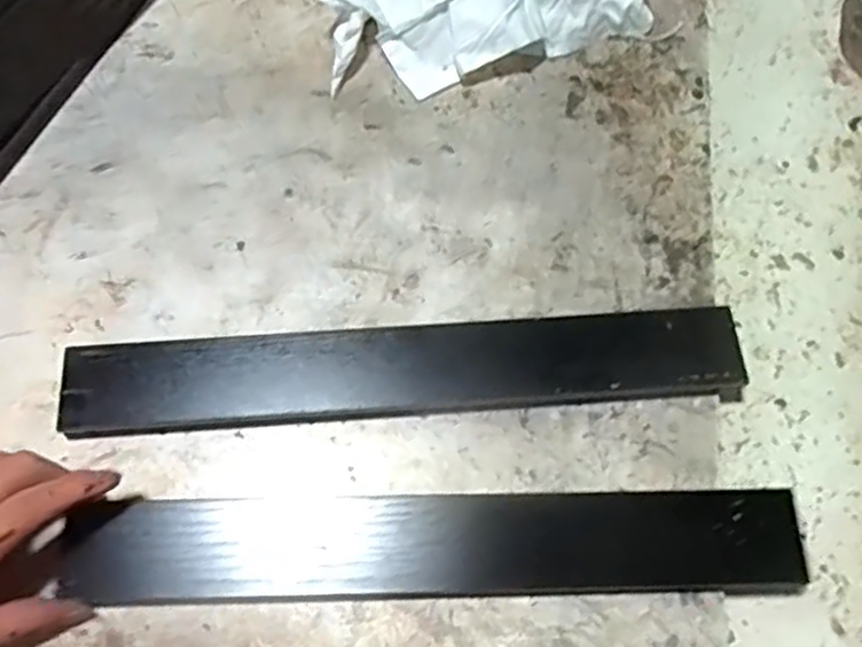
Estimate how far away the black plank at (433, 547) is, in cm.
40.0
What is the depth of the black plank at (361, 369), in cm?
43.6
